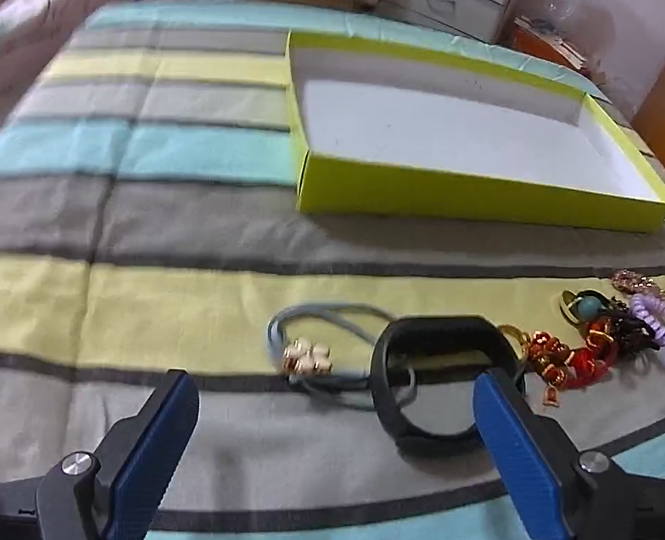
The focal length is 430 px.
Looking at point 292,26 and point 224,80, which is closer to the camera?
point 224,80

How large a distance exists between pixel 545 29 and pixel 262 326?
1614mm

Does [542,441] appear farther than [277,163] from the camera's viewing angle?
No

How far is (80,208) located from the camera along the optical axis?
0.581ft

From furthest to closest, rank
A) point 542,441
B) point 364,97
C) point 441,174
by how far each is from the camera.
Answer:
1. point 364,97
2. point 441,174
3. point 542,441

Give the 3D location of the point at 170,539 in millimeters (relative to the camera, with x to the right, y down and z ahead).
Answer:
(-51, 86, 110)

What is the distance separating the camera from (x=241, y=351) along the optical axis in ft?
0.518

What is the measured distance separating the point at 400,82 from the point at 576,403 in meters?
0.255

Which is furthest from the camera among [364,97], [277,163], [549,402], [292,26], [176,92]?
[292,26]

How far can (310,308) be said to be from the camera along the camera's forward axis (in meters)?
0.176

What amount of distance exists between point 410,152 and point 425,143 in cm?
1.7

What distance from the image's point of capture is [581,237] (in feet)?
0.799

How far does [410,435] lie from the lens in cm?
14.1

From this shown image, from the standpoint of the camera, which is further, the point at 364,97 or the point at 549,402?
the point at 364,97

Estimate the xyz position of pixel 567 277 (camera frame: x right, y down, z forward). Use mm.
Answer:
(134, 5, 220)

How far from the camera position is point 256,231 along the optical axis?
0.193m

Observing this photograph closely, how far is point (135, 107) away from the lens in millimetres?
233

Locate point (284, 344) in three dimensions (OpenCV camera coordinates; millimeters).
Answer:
(-19, 29, 163)

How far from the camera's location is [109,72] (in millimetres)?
254

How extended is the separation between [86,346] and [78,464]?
8.6cm

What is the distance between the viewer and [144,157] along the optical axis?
0.680 feet

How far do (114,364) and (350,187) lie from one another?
0.127m

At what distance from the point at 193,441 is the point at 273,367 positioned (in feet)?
0.135
